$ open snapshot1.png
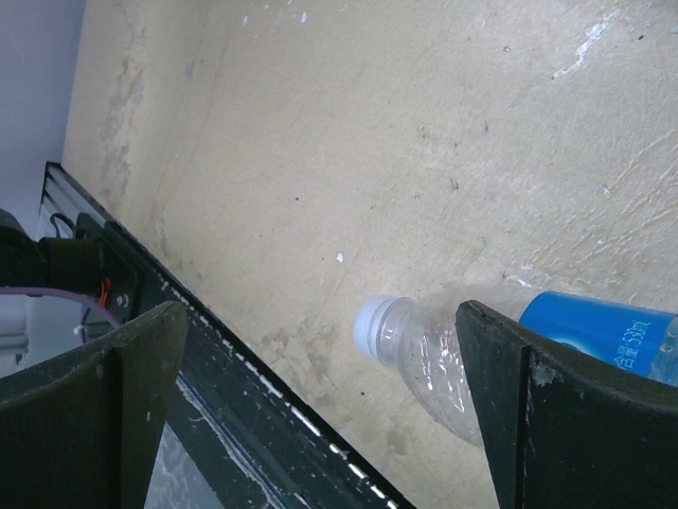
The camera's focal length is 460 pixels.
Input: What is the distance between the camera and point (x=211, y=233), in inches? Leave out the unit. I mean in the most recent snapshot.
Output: 14.8
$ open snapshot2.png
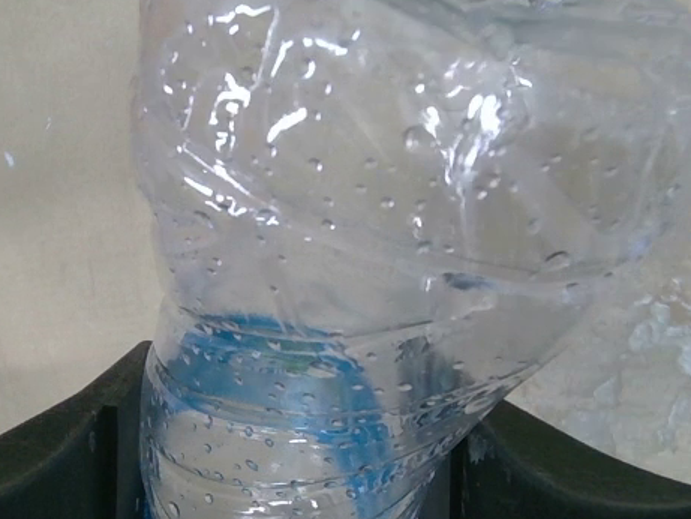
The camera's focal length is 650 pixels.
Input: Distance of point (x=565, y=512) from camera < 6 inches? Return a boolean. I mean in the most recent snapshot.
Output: true
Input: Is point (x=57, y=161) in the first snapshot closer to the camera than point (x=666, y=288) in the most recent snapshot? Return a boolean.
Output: false
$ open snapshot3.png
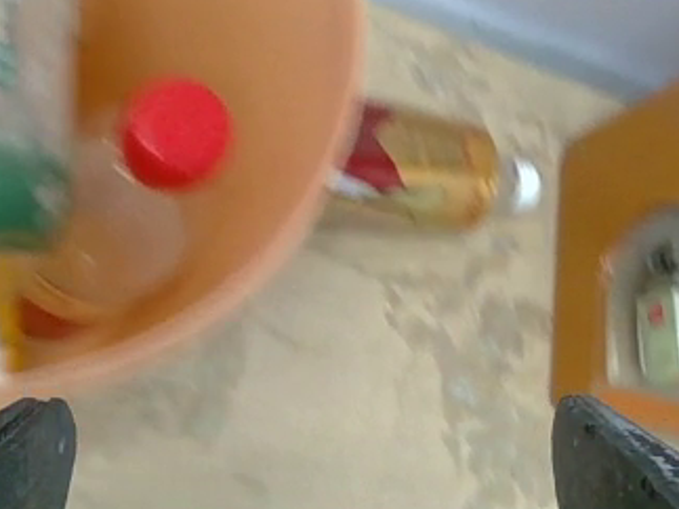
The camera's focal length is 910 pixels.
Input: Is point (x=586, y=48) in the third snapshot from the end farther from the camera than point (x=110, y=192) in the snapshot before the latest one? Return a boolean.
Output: false
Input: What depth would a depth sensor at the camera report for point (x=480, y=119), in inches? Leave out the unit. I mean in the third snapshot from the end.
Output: 8.6
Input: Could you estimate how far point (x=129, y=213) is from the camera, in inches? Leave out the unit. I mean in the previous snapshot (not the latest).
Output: 10.5
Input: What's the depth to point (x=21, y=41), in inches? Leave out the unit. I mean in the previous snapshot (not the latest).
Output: 10.1
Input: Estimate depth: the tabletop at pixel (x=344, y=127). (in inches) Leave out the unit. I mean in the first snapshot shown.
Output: 11.0
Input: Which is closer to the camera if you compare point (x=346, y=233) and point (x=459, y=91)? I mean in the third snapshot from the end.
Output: point (x=459, y=91)
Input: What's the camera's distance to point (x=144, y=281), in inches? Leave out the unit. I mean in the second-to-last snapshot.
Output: 10.9
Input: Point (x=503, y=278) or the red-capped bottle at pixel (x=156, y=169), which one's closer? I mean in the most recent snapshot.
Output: red-capped bottle at pixel (x=156, y=169)
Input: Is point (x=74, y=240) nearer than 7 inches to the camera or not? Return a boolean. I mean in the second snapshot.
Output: false
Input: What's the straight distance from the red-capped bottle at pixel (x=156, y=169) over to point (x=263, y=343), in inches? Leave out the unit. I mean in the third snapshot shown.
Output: 10.0
